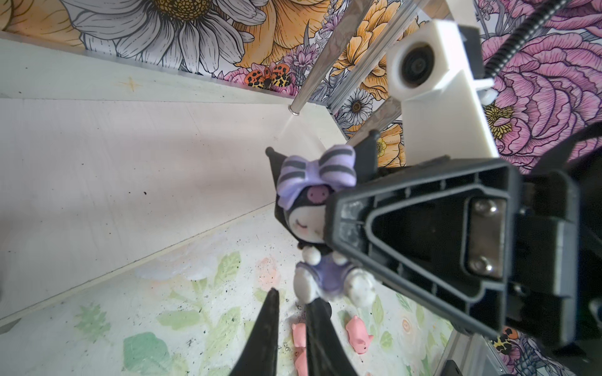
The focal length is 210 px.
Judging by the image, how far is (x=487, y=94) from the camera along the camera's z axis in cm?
12.9

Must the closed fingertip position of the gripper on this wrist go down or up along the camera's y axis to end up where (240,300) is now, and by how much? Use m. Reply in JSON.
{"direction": "down", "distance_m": 0.103}

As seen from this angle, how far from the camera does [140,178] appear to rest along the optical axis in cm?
24.0

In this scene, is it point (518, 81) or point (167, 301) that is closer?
point (167, 301)

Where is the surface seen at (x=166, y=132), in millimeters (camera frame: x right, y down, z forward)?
(-173, -62, 289)

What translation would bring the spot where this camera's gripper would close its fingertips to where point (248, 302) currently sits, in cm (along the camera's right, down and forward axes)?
(-6.2, 10.8, 20.1)

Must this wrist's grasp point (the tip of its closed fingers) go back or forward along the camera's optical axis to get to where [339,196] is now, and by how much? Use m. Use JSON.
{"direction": "back", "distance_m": 0.027}

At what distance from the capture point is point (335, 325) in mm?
347

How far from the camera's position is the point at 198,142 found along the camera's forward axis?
0.31 meters

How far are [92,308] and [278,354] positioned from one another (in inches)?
8.52

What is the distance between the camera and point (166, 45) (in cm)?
44.0

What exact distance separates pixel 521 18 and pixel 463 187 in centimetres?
68.0

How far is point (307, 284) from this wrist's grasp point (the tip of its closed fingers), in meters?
0.02

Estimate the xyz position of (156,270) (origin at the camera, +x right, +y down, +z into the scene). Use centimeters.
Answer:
(-16.7, 10.2, 25.8)

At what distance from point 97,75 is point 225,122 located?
0.22 metres

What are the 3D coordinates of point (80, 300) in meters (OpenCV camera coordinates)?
(-0.214, 0.113, 0.212)

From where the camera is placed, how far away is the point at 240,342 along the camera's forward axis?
0.27 metres

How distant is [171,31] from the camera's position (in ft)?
1.38

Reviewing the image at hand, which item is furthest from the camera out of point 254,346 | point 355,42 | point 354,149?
point 355,42

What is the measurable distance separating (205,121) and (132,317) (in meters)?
0.25

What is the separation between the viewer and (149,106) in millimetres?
296

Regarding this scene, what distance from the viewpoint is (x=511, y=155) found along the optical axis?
1.645ft

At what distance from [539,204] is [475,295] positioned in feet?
0.16

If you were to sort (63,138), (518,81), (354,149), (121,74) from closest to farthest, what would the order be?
(354,149) < (63,138) < (121,74) < (518,81)

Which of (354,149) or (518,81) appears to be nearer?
(354,149)

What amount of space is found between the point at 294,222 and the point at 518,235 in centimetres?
9.3

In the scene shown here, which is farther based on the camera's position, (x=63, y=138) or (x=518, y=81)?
(x=518, y=81)
